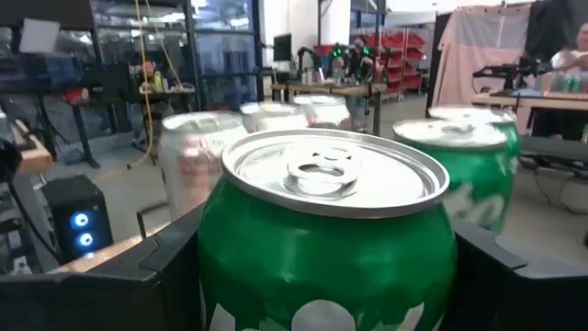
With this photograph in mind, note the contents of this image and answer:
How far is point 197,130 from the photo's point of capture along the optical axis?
0.19m

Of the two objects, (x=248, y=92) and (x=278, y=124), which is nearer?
(x=278, y=124)

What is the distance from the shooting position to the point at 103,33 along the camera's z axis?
11.919ft

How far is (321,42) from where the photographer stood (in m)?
3.77

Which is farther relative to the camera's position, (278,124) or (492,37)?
(492,37)

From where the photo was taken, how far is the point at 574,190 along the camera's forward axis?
2111mm

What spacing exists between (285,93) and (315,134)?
3.61 metres

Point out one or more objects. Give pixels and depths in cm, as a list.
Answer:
- green can [326, 248]: 5.7 cm

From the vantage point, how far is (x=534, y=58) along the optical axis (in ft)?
7.86

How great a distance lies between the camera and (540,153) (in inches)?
82.43

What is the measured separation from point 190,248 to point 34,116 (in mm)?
4544

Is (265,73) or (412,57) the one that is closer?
(265,73)

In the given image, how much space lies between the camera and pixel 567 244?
1.77 metres

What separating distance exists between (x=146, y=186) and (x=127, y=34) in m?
2.20

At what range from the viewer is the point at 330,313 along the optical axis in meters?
0.06

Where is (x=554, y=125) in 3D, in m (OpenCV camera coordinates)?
(2.348, -0.324, 2.635)

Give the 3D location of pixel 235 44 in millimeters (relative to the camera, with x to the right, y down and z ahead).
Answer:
(-893, -1861, 4725)

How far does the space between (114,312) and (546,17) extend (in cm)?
451.8
